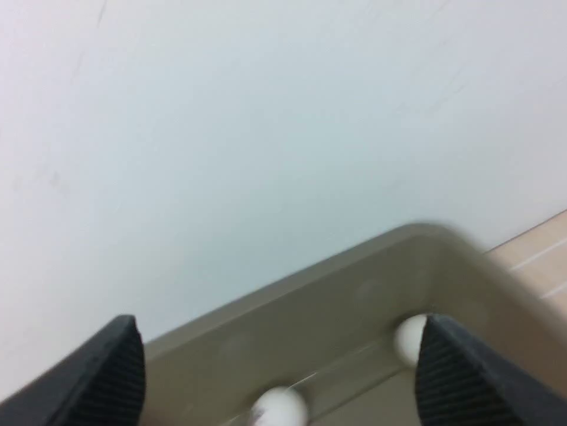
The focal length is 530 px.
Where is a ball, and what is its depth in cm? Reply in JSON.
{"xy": [280, 410], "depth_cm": 38.2}
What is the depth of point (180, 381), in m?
0.371
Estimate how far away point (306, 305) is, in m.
0.400
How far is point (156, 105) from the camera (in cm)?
26.6
